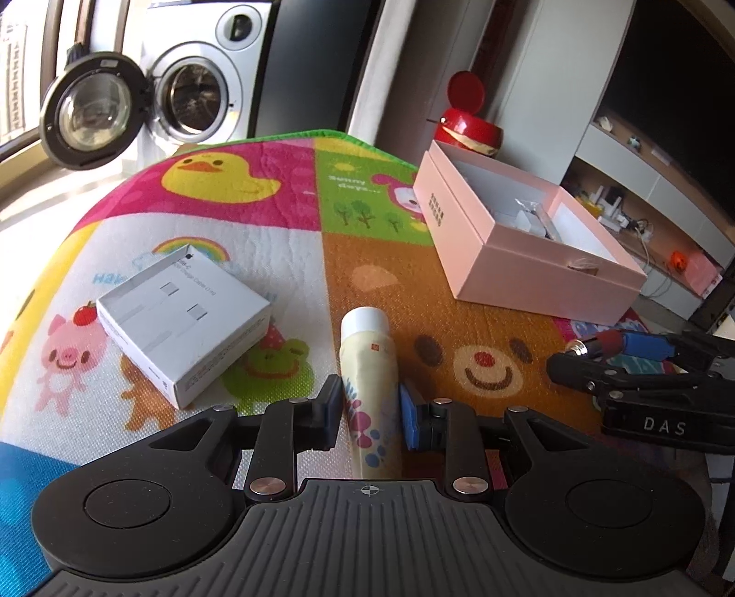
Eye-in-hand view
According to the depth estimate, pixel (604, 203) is 175 cm from the camera.
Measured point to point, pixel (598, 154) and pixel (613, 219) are 64 cm apart.
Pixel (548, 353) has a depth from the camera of 24 cm.
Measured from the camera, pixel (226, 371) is 16 cm away.
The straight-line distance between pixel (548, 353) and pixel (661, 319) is 231 cm.
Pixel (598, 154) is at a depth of 135 cm.
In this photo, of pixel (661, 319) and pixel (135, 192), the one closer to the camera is pixel (135, 192).
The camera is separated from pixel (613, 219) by 178 cm.
